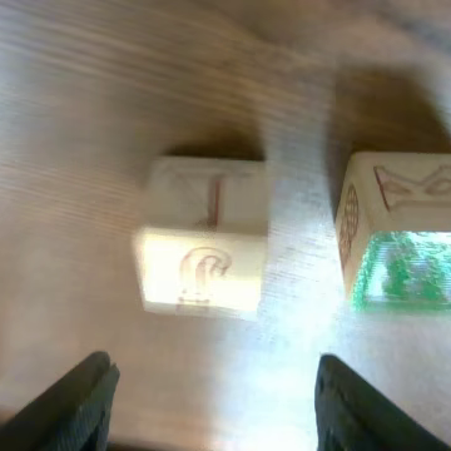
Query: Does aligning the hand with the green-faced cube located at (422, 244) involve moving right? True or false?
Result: true
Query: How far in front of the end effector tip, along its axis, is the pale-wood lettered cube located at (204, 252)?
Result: approx. 1.1 cm
